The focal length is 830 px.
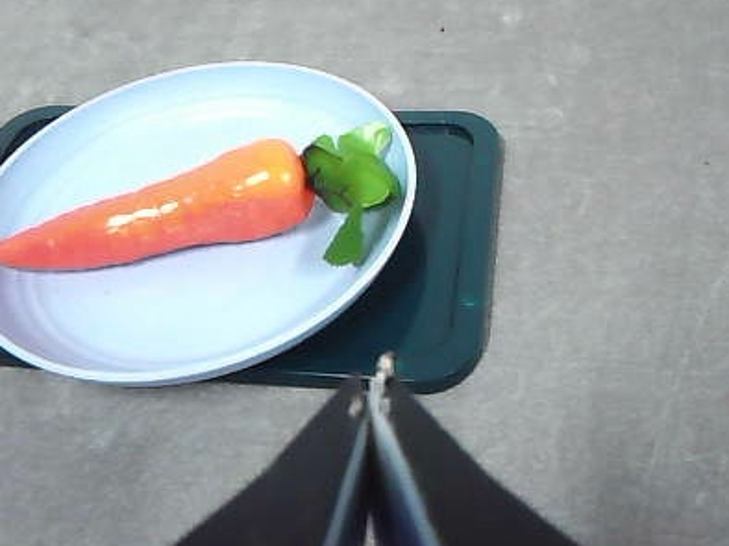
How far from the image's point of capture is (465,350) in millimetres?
321

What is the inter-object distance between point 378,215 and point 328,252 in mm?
31

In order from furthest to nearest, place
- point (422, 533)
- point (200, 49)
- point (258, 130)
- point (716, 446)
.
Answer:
1. point (200, 49)
2. point (258, 130)
3. point (716, 446)
4. point (422, 533)

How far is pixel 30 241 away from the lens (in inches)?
14.02

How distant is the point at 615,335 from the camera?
327mm

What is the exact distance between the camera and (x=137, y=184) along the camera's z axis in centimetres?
40.7

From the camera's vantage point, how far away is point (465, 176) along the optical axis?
1.269 ft

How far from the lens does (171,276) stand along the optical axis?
1.189ft

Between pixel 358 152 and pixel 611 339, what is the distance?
0.419 ft

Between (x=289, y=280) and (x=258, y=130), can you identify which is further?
(x=258, y=130)

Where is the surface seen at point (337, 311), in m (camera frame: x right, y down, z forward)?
(-0.010, 0.014, 0.311)

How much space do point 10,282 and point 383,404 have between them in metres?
0.286

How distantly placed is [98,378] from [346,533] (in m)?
0.220

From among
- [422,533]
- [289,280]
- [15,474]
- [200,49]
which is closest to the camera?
[422,533]

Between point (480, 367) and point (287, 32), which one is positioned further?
point (287, 32)

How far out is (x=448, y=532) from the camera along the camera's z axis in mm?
85

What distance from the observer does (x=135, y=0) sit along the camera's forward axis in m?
0.541

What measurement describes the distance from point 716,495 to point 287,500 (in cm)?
23.4

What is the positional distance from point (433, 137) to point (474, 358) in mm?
133

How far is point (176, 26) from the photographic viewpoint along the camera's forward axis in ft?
1.693

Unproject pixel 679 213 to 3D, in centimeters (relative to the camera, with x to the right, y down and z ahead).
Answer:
(13.8, -2.6, 36.4)

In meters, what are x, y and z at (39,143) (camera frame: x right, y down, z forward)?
(-0.155, -0.062, 0.399)
